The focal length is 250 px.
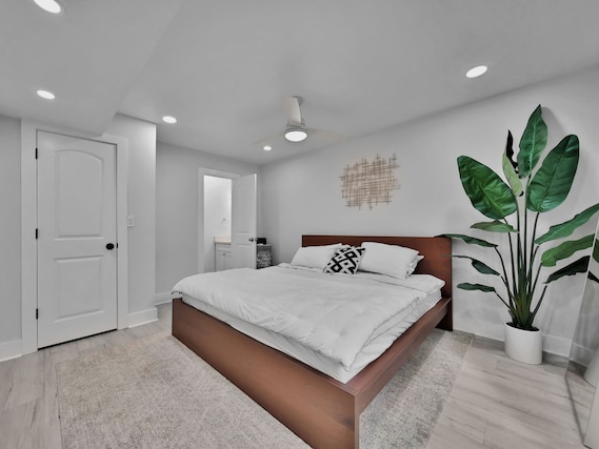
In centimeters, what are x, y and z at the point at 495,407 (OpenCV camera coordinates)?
(123, 116, 165)

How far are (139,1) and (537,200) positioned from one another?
296cm

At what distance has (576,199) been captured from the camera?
88.3 inches

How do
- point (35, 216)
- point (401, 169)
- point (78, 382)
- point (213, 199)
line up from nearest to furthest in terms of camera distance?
point (78, 382)
point (35, 216)
point (401, 169)
point (213, 199)

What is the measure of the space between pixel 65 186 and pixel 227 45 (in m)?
2.14

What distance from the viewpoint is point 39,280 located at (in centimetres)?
232

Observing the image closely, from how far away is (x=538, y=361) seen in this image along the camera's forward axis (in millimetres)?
2184

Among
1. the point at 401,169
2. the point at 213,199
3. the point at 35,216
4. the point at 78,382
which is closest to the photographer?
the point at 78,382

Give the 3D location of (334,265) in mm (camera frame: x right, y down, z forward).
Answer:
(405, 494, 3066)

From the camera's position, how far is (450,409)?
162 cm

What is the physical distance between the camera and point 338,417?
1.25 meters

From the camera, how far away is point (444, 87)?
242cm

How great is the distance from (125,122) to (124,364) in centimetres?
249

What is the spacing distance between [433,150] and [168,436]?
135 inches

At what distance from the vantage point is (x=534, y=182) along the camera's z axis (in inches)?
84.9

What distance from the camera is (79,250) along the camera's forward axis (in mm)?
2516

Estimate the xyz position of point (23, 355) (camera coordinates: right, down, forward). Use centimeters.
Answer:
(-247, 118, 218)

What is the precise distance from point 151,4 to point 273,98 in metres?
1.47

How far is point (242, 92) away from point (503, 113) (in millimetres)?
2541

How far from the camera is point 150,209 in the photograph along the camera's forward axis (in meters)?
3.00

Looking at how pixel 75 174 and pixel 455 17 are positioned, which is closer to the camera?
pixel 455 17

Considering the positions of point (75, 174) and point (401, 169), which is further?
point (401, 169)

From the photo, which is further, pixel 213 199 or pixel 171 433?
pixel 213 199
